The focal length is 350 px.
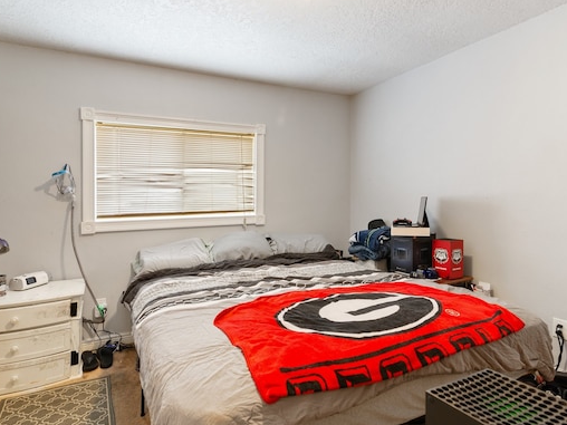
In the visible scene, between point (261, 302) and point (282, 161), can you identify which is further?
point (282, 161)

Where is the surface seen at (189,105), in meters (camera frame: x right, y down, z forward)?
(-0.90, -1.02, 3.32)

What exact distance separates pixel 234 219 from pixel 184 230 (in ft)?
1.70

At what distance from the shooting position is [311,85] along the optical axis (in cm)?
379

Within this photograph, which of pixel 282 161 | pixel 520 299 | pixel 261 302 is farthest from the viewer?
pixel 282 161

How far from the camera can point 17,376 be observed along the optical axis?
2206 mm

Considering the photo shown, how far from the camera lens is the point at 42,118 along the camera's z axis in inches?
108

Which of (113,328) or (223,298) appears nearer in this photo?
(223,298)

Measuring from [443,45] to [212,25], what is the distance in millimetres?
1843

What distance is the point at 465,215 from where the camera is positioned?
3.00 metres

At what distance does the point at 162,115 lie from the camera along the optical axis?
3.19m

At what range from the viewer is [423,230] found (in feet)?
9.64

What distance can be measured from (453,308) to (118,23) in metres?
2.77

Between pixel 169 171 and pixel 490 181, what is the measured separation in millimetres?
2749

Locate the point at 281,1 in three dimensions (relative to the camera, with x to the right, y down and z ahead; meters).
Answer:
(-0.01, -1.32, 2.20)

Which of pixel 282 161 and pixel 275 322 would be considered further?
pixel 282 161

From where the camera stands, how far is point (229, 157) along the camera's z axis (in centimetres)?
357

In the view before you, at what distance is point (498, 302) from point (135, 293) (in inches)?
92.8

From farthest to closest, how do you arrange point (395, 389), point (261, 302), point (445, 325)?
point (261, 302) → point (445, 325) → point (395, 389)

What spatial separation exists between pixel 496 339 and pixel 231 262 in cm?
195

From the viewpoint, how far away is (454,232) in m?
3.10

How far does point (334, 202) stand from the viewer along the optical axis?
13.7 ft

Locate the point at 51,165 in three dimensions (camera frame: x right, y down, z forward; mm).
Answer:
(-1886, -381, 2774)
